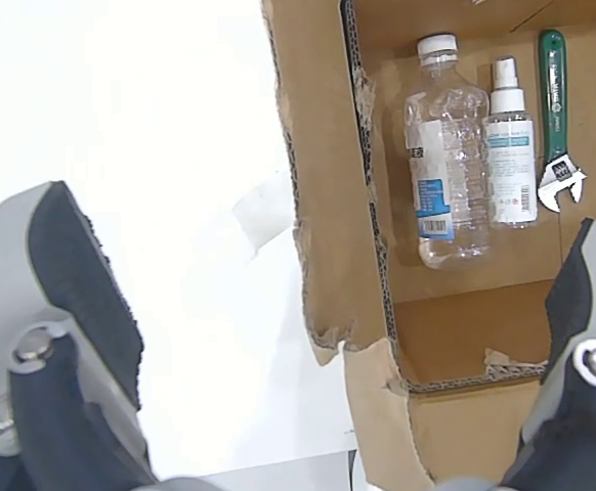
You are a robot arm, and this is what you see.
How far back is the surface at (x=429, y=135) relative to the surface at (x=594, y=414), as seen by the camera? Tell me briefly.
Estimated 29.5 cm.
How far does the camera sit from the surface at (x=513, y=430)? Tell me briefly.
It's about 28.3 cm away.
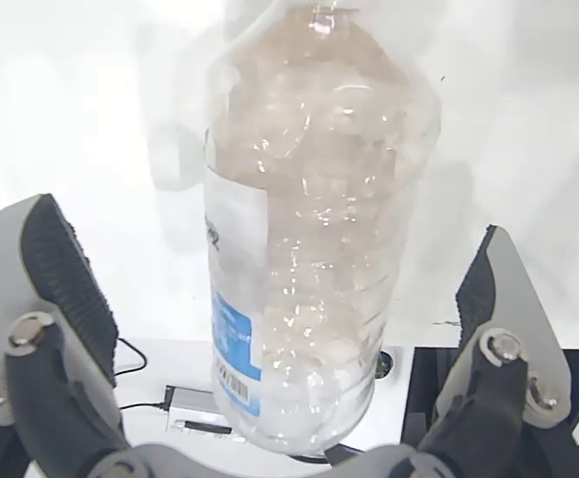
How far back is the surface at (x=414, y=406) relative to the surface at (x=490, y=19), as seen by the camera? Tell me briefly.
Estimated 56.4 cm.
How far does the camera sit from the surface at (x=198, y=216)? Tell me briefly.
It's about 17.1 cm away.
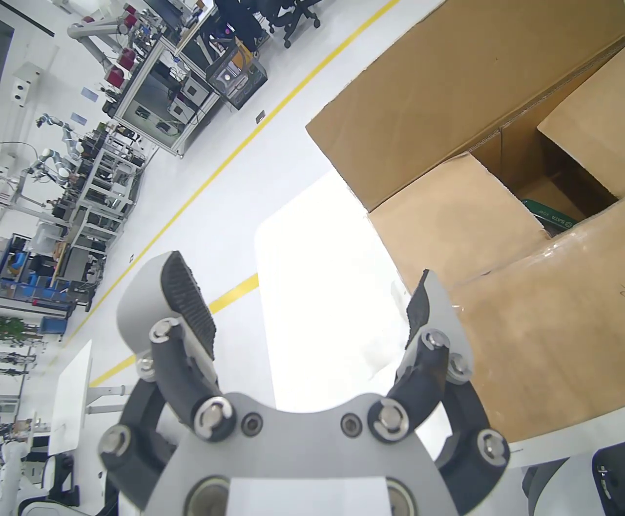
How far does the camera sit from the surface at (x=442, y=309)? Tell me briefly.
It's about 9.6 cm away.
